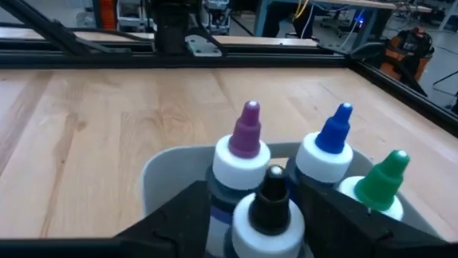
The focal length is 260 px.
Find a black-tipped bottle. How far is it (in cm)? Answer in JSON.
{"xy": [273, 206], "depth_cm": 8.4}
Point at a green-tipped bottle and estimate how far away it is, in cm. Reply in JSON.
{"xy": [381, 187], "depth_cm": 10.2}
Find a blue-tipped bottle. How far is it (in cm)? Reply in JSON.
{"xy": [332, 148], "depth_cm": 13.1}
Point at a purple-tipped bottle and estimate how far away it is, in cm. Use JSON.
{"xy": [245, 147], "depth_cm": 11.7}
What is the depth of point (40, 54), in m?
0.367
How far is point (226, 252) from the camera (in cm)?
10.0
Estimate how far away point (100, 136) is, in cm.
27.2
